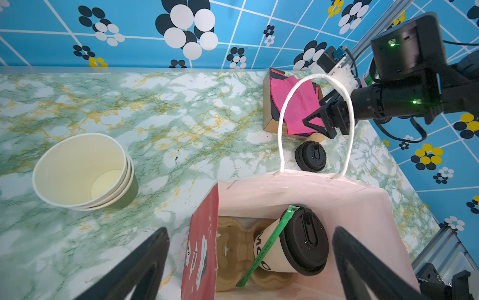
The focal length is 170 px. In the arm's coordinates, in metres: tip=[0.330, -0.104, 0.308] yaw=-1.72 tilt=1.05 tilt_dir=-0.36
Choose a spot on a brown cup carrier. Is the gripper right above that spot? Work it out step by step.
Brown cup carrier: pixel (235, 239)
Going straight down, the gripper lands at: (198, 245)
Gap right in the picture ≈ 0.065 m
Gap up in the picture ≈ 0.009 m
Picture right, in the arm's axes = (cos(yaw), sin(yaw)) = (cos(-1.72), sin(-1.72)) = (-0.149, -0.989)
Picture up, in the arm's axes = (-sin(yaw), cos(yaw)) = (0.989, -0.149)
Move = gap right × picture right + gap up × picture up = 0.065 × (-0.149, -0.989) + 0.009 × (0.989, -0.149) = (-0.001, -0.066) m
Goal = tip + move = (0.330, -0.104) + (-0.001, -0.066) = (0.329, -0.170) m
Length of the move = √((-0.001)² + (-0.066)²) = 0.066 m
Lined up (within 0.02 m)? 0.066 ≥ 0.02, so no
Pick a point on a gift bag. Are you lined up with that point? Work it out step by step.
Gift bag: pixel (350, 204)
Going straight down, the gripper lands at: (198, 245)
Gap right in the picture ≈ 0.182 m
Gap up in the picture ≈ 0.042 m
Picture right, in the arm's axes = (cos(yaw), sin(yaw)) = (cos(-1.72), sin(-1.72)) = (-0.149, -0.989)
Picture up, in the arm's axes = (-sin(yaw), cos(yaw)) = (0.989, -0.149)
Move = gap right × picture right + gap up × picture up = 0.182 × (-0.149, -0.989) + 0.042 × (0.989, -0.149) = (0.014, -0.186) m
Goal = tip + move = (0.330, -0.104) + (0.014, -0.186) = (0.344, -0.290) m
Length of the move = √(0.014² + (-0.186)²) = 0.187 m
Lined up (within 0.02 m)? 0.187 ≥ 0.02, so no
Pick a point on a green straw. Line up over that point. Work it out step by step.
Green straw: pixel (288, 215)
Going straight down, the gripper lands at: (198, 245)
Gap right in the picture ≈ 0.100 m
Gap up in the picture ≈ 0.031 m
Picture right, in the arm's axes = (cos(yaw), sin(yaw)) = (cos(-1.72), sin(-1.72)) = (-0.149, -0.989)
Picture up, in the arm's axes = (-sin(yaw), cos(yaw)) = (0.989, -0.149)
Move = gap right × picture right + gap up × picture up = 0.100 × (-0.149, -0.989) + 0.031 × (0.989, -0.149) = (0.016, -0.104) m
Goal = tip + move = (0.330, -0.104) + (0.016, -0.104) = (0.346, -0.208) m
Length of the move = √(0.016² + (-0.104)²) = 0.105 m
Already lined up (within 0.02 m)? 0.105 ≥ 0.02, so no
